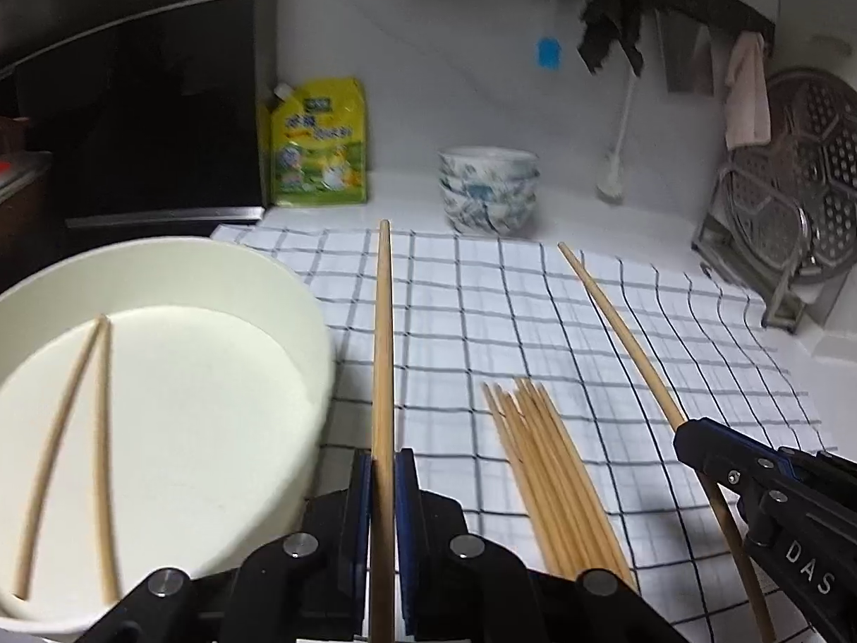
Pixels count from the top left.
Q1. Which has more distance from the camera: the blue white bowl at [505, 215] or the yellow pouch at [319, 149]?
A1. the yellow pouch

